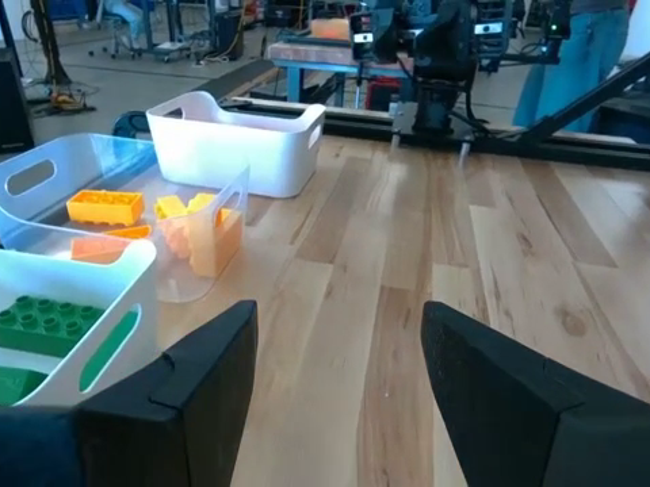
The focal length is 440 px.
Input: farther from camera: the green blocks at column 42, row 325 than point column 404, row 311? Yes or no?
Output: no
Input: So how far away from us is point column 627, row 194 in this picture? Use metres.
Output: 0.591 metres
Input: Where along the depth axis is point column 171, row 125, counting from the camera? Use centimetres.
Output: 49.4 centimetres
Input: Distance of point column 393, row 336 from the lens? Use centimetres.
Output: 33.0 centimetres
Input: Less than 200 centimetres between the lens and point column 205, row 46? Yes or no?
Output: no
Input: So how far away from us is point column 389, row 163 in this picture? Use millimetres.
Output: 639 millimetres
